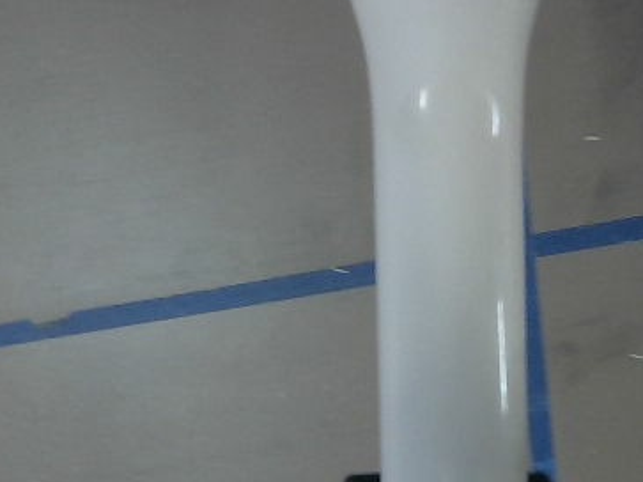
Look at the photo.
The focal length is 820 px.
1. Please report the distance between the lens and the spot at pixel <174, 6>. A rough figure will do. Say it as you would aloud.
Twenty-seven centimetres
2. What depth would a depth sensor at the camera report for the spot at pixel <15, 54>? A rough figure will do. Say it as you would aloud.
Twenty-eight centimetres
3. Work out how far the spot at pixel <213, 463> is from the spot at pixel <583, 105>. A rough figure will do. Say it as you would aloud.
Twenty-one centimetres
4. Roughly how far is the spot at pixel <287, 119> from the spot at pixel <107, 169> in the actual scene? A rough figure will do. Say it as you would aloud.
Seven centimetres
